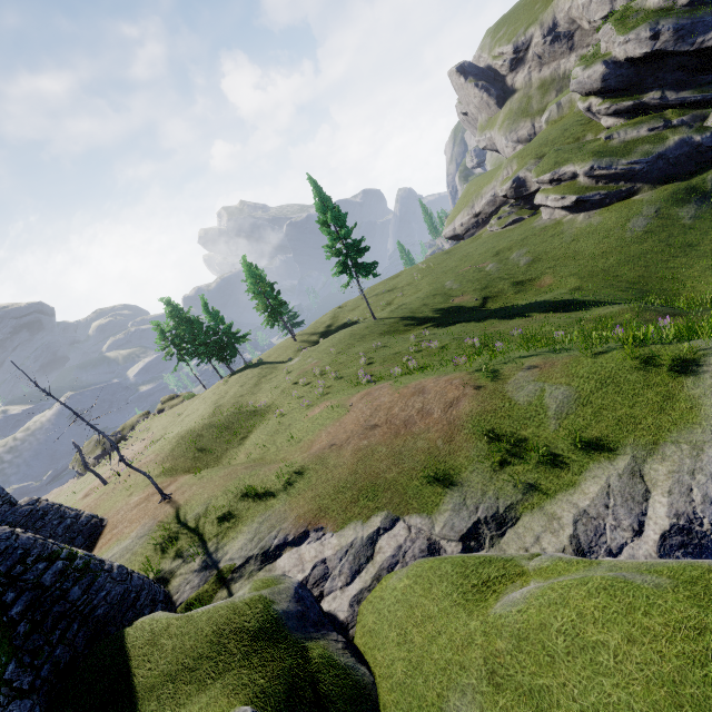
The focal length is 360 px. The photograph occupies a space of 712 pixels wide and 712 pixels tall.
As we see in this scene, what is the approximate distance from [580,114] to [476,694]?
60.4m

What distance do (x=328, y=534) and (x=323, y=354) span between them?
2309 centimetres

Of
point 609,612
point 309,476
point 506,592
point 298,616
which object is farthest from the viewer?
point 309,476

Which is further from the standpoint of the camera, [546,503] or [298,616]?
[546,503]

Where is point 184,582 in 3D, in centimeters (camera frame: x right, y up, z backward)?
(-563, -742, -1166)

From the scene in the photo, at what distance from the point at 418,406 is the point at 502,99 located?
243 feet

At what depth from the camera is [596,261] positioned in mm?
30750

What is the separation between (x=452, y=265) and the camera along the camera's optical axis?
149ft

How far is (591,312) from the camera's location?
75.9 ft

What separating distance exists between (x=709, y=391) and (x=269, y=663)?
1215 centimetres

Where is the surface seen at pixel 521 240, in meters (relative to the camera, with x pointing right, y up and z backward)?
(18.68, 13.02, -40.25)

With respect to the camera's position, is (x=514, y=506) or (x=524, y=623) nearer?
(x=524, y=623)

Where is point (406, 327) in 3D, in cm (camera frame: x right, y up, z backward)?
(479, 268, -3366)

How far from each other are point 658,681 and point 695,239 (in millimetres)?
34976

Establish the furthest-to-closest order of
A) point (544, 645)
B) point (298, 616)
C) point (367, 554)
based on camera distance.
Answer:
point (367, 554)
point (298, 616)
point (544, 645)

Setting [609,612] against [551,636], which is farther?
[551,636]

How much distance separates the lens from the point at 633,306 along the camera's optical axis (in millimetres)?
21453

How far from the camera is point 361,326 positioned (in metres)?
37.2

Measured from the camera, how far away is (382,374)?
74.9 feet

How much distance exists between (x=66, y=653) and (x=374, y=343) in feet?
83.3

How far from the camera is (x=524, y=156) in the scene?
4897cm

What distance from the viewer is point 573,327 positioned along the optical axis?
66.0 ft

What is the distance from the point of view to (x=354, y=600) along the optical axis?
934 centimetres
